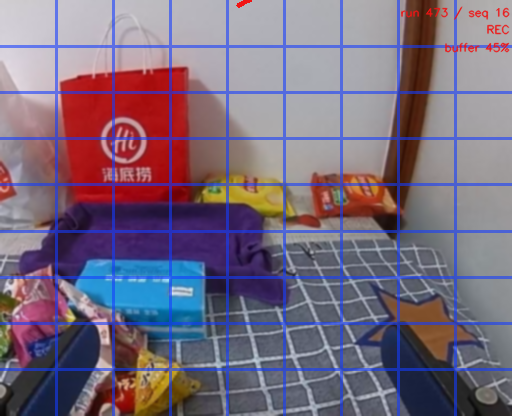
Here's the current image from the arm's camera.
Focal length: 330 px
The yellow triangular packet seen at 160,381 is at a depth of 24 cm.
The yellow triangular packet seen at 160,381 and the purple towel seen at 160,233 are 34 cm apart.
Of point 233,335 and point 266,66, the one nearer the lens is point 233,335.
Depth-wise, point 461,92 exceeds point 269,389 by 21 cm.
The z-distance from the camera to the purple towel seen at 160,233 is 55 cm.
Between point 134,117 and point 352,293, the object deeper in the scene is point 134,117.
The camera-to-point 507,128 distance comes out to 41 cm.
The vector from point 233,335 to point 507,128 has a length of 51 cm.
